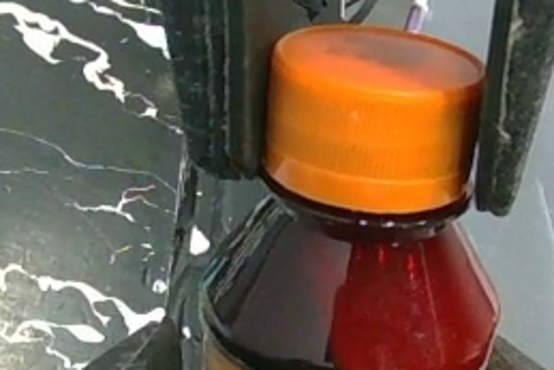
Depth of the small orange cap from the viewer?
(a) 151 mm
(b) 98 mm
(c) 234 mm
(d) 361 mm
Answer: b
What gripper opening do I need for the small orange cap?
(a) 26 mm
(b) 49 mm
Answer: a
